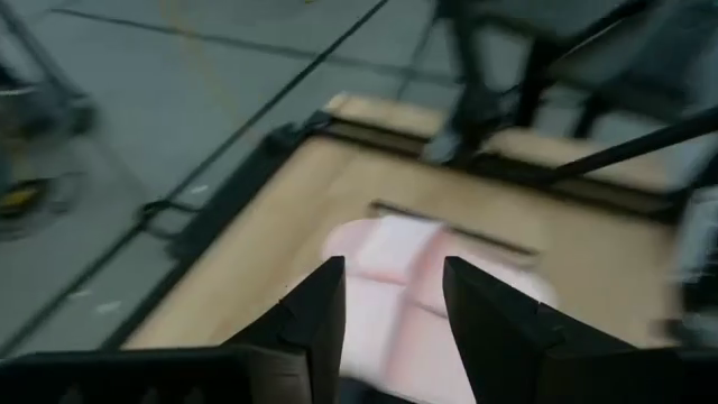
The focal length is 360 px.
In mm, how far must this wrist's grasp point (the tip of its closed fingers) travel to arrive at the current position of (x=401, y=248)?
285

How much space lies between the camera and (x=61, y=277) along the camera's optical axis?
5.484 feet

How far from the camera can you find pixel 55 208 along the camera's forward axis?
1.984 m

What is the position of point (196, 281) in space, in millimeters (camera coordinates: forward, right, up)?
(616, -281, -129)

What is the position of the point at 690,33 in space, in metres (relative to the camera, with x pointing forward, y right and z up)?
(0.848, 0.774, 0.406)

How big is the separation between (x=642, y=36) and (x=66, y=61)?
4.113 m

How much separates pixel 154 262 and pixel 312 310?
1.902 m

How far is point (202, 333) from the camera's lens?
55.2 cm

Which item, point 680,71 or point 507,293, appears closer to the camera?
point 507,293

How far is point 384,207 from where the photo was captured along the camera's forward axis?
0.695 meters

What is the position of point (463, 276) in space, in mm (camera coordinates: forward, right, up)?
(89, 25, -17)

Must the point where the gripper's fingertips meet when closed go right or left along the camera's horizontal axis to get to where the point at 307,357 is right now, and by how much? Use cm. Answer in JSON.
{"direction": "left", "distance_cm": 1.9}

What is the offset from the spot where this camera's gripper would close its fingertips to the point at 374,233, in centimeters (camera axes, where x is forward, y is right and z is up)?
(30.9, 0.4, -1.4)

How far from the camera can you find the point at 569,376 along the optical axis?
0.052 meters

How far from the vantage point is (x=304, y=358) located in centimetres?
5.7

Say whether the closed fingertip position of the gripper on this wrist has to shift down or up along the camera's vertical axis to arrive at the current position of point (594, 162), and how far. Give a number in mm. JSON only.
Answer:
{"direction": "up", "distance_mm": 92}

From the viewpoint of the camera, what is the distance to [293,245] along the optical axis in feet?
2.138

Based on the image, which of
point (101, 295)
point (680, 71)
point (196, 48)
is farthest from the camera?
point (196, 48)

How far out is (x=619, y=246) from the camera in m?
0.592

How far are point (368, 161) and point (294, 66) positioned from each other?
2.339 metres

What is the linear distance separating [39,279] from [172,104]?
4.681 ft

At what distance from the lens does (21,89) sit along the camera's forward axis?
251.7 centimetres

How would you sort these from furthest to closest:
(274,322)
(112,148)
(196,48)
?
(196,48) → (112,148) → (274,322)

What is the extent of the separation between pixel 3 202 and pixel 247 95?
152.8 centimetres

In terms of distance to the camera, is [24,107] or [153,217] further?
[24,107]

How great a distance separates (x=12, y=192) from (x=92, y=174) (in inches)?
16.28

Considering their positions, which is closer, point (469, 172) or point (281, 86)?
point (469, 172)
